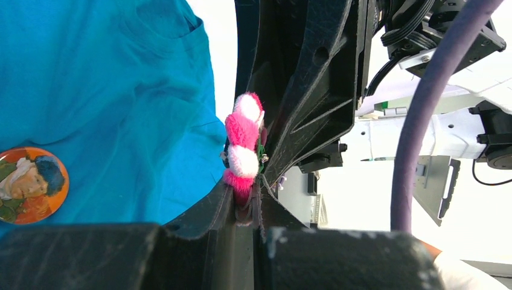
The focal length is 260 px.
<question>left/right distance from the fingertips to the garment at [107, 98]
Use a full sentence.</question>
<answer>The arm's lateral step to align the jaws with the garment at [107, 98] is 11 cm left.</answer>
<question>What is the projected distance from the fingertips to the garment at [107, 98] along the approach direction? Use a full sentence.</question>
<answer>Counting only the direction the gripper points, the garment at [107, 98] is ahead of the jaw tips by 7 cm.</answer>
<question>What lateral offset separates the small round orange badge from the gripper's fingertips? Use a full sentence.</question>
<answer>Compared with the fingertips, the small round orange badge sits off to the side by 12 cm left.</answer>
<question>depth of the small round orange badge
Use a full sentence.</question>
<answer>Seen from the camera, the small round orange badge lies at a depth of 15 cm.</answer>
